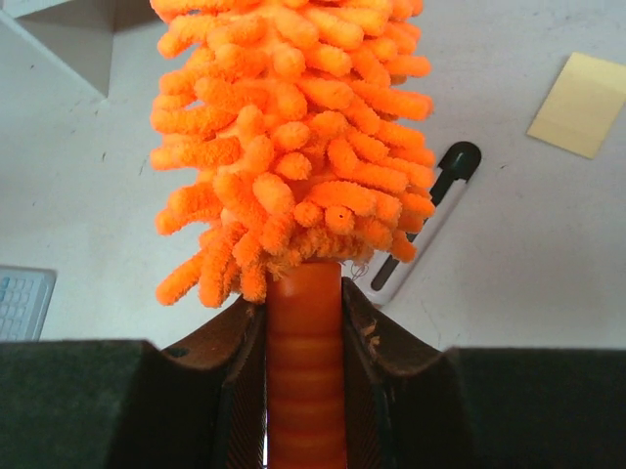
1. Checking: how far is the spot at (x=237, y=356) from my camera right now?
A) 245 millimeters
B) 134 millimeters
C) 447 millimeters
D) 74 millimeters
D
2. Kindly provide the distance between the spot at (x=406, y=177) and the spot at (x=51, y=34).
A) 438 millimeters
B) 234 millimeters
A
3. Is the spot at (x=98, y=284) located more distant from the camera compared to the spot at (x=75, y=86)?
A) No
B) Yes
A
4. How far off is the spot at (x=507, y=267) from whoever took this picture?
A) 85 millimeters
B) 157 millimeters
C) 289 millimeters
C
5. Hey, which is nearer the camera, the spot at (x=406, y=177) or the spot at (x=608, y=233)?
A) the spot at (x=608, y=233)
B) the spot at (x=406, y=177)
B
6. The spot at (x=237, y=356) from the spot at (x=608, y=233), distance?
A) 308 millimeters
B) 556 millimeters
A
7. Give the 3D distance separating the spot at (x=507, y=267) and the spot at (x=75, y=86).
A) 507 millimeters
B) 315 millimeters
A
